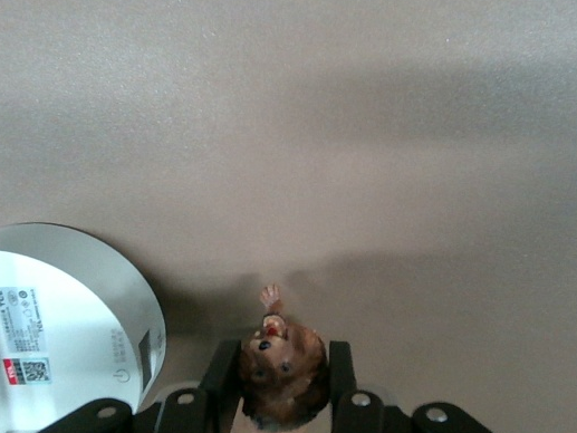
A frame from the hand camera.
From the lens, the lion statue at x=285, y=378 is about 13 cm away.
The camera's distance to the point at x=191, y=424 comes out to 11 cm.
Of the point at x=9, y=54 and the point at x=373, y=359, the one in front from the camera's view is the point at x=9, y=54.
